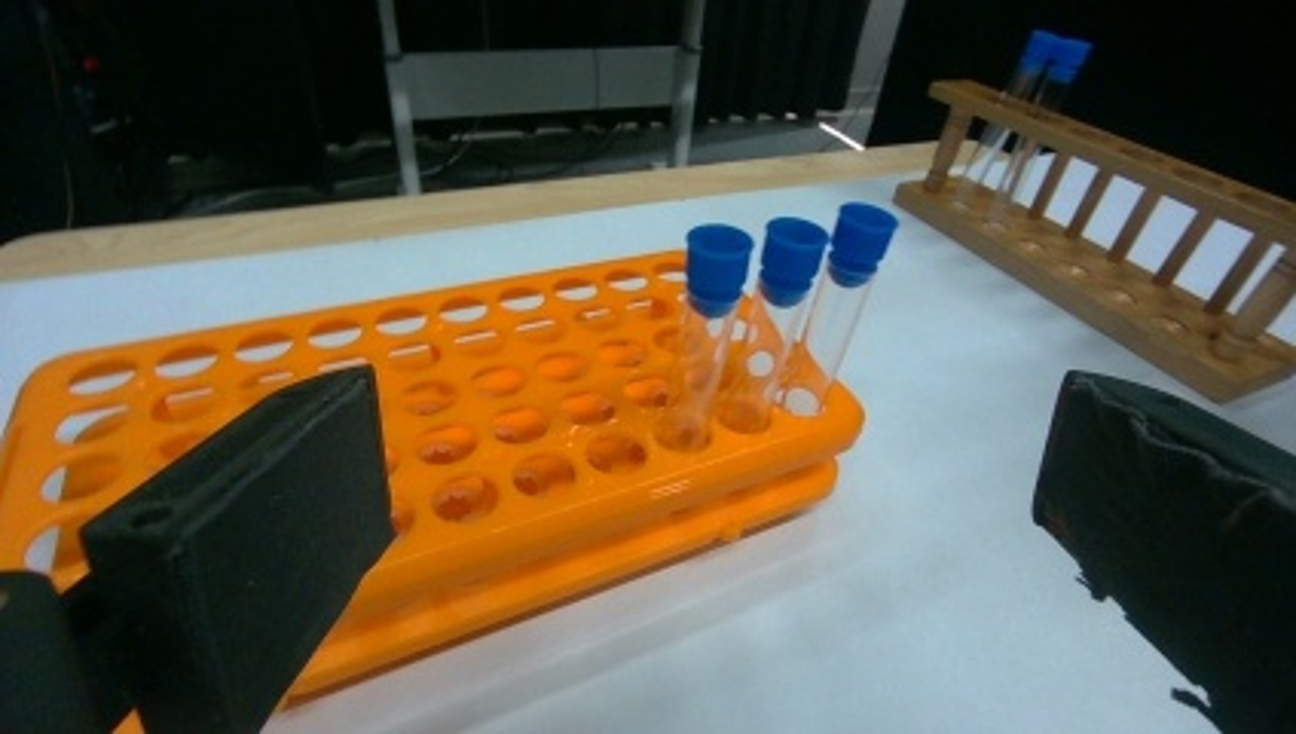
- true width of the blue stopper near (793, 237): 0.6 in
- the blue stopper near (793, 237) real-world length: 0.9 in
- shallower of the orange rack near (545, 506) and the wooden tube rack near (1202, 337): the orange rack
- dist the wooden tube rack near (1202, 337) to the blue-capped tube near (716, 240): 12.9 in
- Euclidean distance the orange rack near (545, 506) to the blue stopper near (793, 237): 3.8 in
